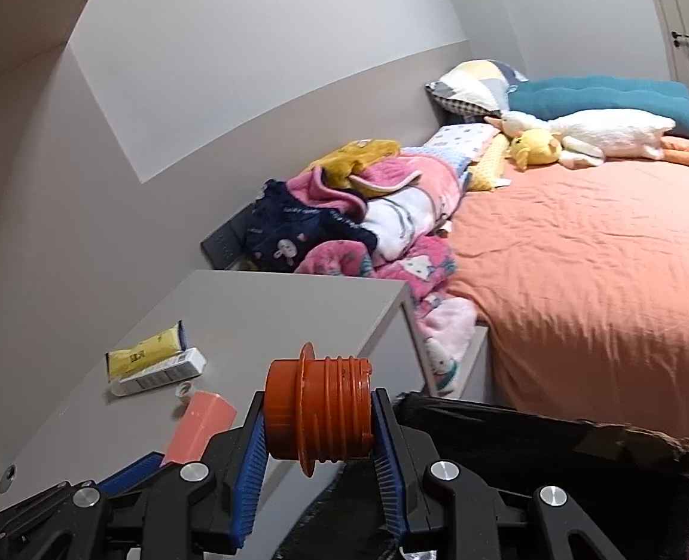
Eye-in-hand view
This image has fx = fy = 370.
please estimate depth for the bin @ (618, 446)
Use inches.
10.2 inches or so.
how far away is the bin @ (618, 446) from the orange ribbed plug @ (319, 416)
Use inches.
It comes to 13.5 inches.
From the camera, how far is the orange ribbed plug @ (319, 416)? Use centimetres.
I'd estimate 10.2 centimetres.
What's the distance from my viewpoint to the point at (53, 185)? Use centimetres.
I'd say 47.8 centimetres.
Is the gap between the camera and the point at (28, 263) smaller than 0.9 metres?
yes
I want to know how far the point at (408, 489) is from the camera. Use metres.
It's about 0.068 metres away.
